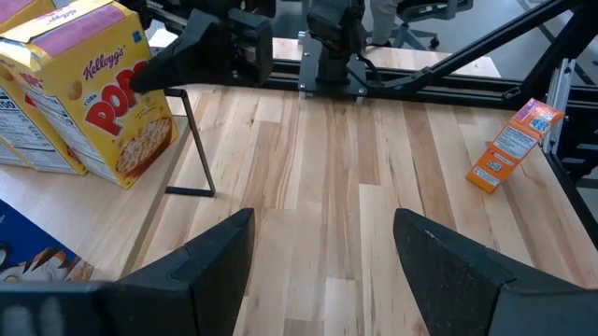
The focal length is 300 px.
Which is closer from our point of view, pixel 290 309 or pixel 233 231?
pixel 233 231

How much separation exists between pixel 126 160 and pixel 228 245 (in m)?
0.206

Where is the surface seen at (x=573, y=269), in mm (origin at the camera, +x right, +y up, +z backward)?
(347, -126, -381)

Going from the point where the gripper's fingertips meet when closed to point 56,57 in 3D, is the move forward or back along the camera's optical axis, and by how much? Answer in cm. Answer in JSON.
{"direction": "forward", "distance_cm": 5.8}

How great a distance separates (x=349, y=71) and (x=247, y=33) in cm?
35.6

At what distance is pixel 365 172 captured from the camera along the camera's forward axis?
1.524 feet

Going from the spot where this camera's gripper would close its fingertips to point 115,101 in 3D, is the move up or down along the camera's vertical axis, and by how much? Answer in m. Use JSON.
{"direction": "up", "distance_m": 0.068}

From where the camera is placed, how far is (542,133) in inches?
14.02

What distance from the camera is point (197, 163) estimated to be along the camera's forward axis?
458mm

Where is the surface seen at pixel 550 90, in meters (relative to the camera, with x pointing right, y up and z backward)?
(0.422, 0.135, -0.505)

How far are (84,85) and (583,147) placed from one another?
2.722ft

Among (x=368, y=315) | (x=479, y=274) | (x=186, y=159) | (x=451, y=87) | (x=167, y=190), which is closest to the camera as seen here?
(x=479, y=274)

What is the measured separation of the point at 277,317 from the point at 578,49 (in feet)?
1.972

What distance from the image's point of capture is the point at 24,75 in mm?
171

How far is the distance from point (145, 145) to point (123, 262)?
0.317 ft

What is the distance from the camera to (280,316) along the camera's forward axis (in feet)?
1.097

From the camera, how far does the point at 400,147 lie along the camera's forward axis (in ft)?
1.635

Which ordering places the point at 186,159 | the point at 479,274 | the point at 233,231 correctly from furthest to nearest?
1. the point at 186,159
2. the point at 233,231
3. the point at 479,274

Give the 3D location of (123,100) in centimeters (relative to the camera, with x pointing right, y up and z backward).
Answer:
(-12.9, 5.1, -21.8)

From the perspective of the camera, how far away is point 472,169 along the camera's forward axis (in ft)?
1.470

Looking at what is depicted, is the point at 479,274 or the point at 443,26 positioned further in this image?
the point at 443,26

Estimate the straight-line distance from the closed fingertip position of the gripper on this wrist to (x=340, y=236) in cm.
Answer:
29.8

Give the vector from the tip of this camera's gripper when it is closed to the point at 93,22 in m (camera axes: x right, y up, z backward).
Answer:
(-0.136, 0.109, -0.073)

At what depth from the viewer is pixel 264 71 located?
25.2 cm

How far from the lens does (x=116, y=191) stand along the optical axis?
25.2 cm

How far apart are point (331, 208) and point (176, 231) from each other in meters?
0.208
